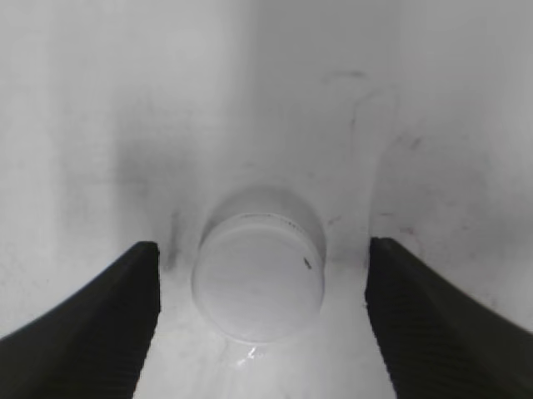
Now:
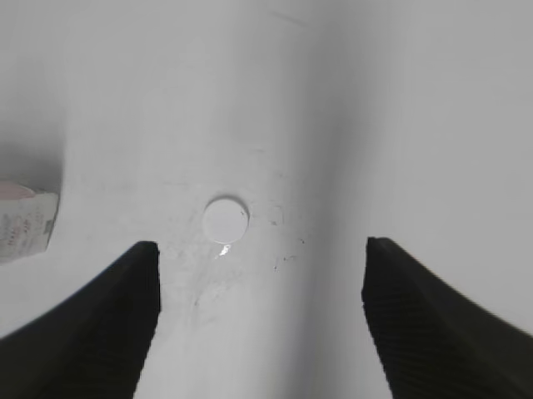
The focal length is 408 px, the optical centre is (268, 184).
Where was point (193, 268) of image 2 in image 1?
[187, 386]
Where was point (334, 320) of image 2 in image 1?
out of view
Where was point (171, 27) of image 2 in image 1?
out of view
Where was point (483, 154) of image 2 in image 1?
out of view
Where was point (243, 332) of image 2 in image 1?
out of view
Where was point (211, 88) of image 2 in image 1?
out of view
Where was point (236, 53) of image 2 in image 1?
out of view
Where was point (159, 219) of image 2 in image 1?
[79, 275]
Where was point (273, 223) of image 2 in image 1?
hidden
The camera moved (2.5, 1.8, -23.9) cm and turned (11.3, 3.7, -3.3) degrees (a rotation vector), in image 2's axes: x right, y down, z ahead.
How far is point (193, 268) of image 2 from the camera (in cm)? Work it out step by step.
Match in image 1: (187, 386)
Lens distortion: small
Without the rotation = (187, 386) rotated by (-11.3, -3.7, 3.3) degrees = (131, 497)
Disparity in y = 497 - 268 = 229 px
Pixels from centre = 497 - 184 = 313 px
Depth = (focal length * move down - pixels from centre * move ahead) / disparity = (408 * 1.8 - 313 * (-23.9)) / 229 = (734.4 - (-7480.7)) / 229 = 8215.1 / 229 = 35.9 cm
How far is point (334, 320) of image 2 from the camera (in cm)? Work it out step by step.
Match in image 1: out of view, so can't triangulate
Estimated depth: about 36.6 cm
